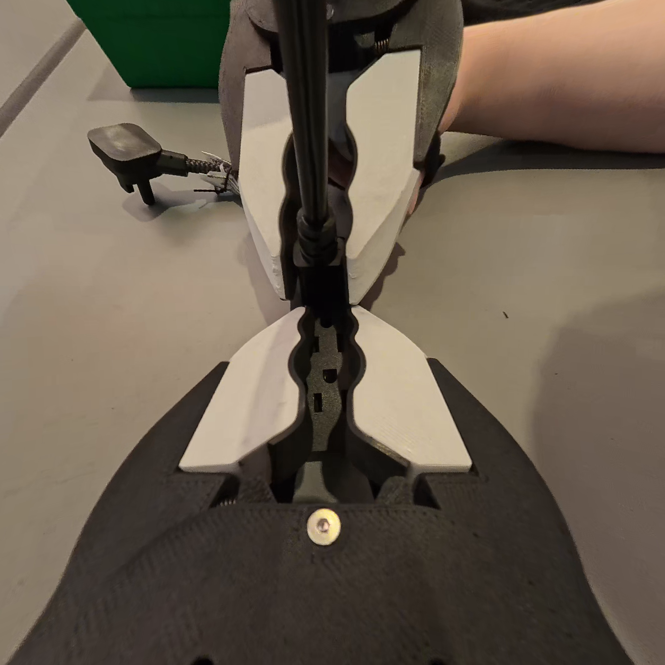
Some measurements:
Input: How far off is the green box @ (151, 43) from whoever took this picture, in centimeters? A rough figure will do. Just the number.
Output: 24
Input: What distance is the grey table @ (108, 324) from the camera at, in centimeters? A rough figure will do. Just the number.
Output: 18
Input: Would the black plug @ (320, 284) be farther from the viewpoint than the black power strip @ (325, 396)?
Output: No.
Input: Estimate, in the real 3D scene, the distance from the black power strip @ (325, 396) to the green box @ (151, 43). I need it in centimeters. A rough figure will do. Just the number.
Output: 34
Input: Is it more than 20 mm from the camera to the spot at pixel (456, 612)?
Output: Yes.
